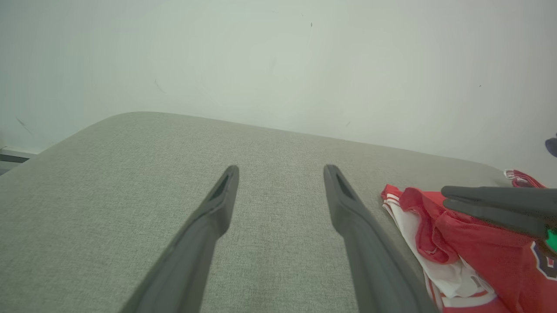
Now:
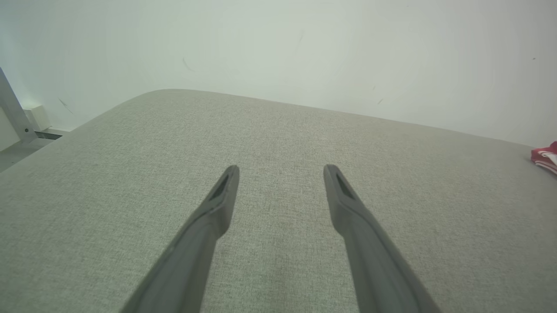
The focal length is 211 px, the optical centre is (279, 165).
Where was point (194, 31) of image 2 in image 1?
[167, 55]
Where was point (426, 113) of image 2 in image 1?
[388, 134]
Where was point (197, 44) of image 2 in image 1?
[170, 67]
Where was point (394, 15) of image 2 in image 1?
[355, 48]
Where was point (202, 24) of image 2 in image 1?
[175, 49]
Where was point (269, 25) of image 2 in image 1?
[241, 52]
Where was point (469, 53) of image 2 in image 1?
[422, 82]
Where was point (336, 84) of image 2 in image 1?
[306, 108]
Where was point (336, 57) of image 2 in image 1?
[305, 83]
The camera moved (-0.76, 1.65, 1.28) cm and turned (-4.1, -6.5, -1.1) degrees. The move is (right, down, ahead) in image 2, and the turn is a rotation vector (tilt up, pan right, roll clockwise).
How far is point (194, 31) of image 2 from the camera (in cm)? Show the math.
Match in image 1: (167, 55)
Lens distortion: small
Corrected for the turn = (167, 55) rotated by (4.1, 6.5, 1.1) degrees = (195, 40)
Parallax in y = 40 − 31 = 9 px, too small to triangulate
Depth ≈ 56.9 cm
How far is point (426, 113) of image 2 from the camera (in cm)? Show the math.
Match in image 1: (388, 134)
Lens distortion: small
Corrected for the turn = (388, 134) rotated by (4.1, 6.5, 1.1) degrees = (423, 118)
Parallax in y = 118 − 113 = 5 px, too small to triangulate
Depth ≈ 64.9 cm
